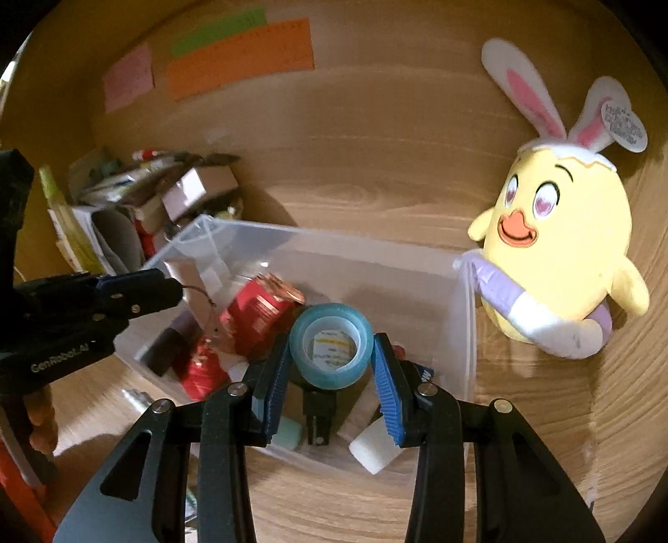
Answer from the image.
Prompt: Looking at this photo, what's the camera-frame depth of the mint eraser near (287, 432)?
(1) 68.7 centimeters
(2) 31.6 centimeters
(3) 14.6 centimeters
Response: 3

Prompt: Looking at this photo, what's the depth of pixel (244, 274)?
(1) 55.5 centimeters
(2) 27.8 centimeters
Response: 2

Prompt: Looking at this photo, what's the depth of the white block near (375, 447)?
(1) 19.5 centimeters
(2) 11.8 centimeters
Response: 2

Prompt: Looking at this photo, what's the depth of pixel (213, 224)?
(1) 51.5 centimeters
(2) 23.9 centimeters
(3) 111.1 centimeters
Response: 2

